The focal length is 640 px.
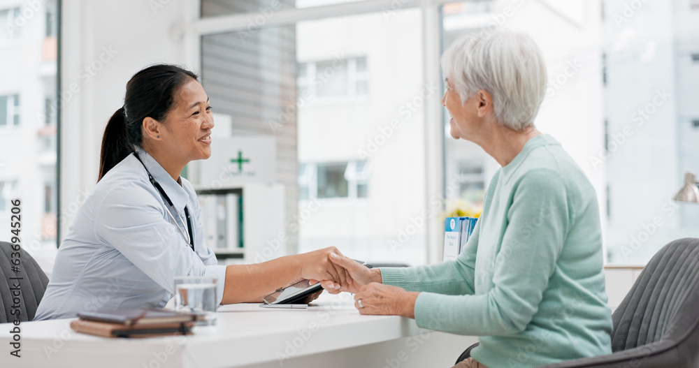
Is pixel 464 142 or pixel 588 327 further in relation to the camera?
pixel 464 142

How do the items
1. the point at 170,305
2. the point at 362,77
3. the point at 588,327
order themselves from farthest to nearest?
the point at 362,77
the point at 170,305
the point at 588,327

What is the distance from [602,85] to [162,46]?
10.9 ft

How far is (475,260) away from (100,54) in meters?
3.75

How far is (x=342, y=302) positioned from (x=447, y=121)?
293 centimetres

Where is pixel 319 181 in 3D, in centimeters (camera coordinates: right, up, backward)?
(-23, 2, -491)

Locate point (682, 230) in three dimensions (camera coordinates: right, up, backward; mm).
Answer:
(2028, -285, -3914)

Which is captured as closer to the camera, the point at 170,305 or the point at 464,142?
the point at 170,305

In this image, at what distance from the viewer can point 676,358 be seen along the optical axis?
1.26 metres

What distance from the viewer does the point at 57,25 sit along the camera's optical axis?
14.7 ft

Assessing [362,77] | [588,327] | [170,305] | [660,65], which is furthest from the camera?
[362,77]

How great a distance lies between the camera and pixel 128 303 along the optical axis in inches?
67.0

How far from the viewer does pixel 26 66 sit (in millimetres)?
4250

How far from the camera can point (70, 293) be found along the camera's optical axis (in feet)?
5.55

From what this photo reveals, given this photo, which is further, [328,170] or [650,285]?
[328,170]

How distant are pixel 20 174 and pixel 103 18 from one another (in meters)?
1.26

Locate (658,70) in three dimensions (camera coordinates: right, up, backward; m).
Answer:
(1.93, 0.71, -4.02)

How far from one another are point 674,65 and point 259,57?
9.95 ft

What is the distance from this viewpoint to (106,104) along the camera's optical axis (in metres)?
4.67

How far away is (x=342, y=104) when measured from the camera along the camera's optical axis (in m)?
4.88

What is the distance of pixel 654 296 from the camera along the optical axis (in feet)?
4.96

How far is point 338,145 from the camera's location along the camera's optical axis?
192 inches

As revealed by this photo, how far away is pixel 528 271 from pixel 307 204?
3738mm
